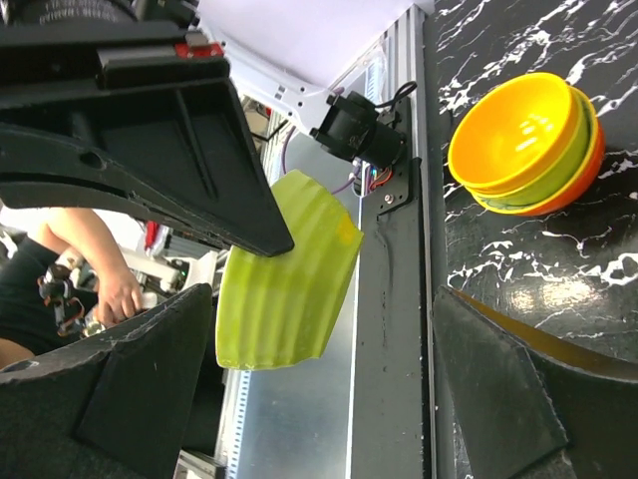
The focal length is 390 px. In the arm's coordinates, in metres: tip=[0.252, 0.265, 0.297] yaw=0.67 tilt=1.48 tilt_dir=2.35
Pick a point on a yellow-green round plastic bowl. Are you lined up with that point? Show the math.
Yellow-green round plastic bowl: pixel (280, 301)
Going straight down, the gripper lands at: (614, 387)
Error right in the image: about -0.025 m
Error up in the image: about 0.006 m
Image right, in the arm's axes = (cos(yaw), sin(yaw)) = (cos(0.67), sin(0.67)) = (0.784, 0.621)
Image up, in the arm's axes = (-sin(yaw), cos(yaw)) = (-0.621, 0.784)
Move = error right * image right + error up * image up = -0.025 * (0.784, 0.621) + 0.006 * (-0.621, 0.784) = (-0.023, -0.011) m
Target = tip + move = (0.252, 0.265) + (-0.023, -0.011) = (0.229, 0.254) m
Length of the move = sqrt((-0.023)^2 + (-0.011)^2) = 0.025 m
Lined up (within 0.02 m)? 0.025 >= 0.02, so no
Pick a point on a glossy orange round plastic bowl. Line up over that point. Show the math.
Glossy orange round plastic bowl: pixel (516, 130)
Going straight down, the gripper lands at: (614, 387)
Error right in the image: about 0.024 m, ignoring height (the point only appears left of the landing spot because of the viewpoint)
Error up in the image: about 0.215 m
Image right, in the arm's axes = (cos(yaw), sin(yaw)) = (cos(0.67), sin(0.67)) = (0.784, 0.621)
Image up, in the arm's axes = (-sin(yaw), cos(yaw)) = (-0.621, 0.784)
Move = error right * image right + error up * image up = 0.024 * (0.784, 0.621) + 0.215 * (-0.621, 0.784) = (-0.115, 0.183) m
Target = tip + move = (0.252, 0.265) + (-0.115, 0.183) = (0.137, 0.448) m
Length of the move = sqrt((-0.115)^2 + 0.183^2) = 0.216 m
Already lined up (within 0.02 m)? 0.216 >= 0.02, so no
